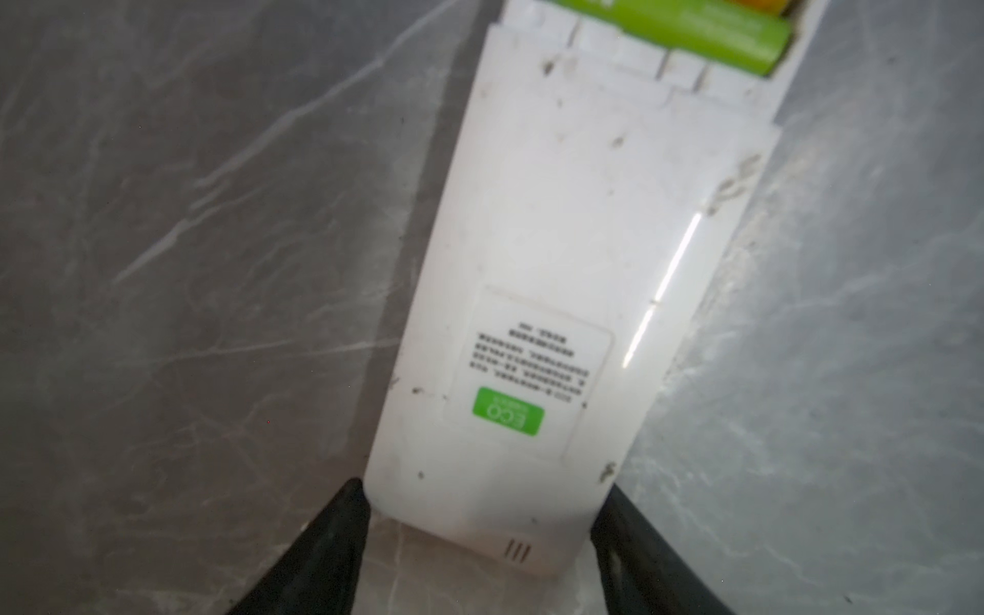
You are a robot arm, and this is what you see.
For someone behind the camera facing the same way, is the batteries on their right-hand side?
Yes.
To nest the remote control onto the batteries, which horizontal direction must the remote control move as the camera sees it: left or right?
Right.
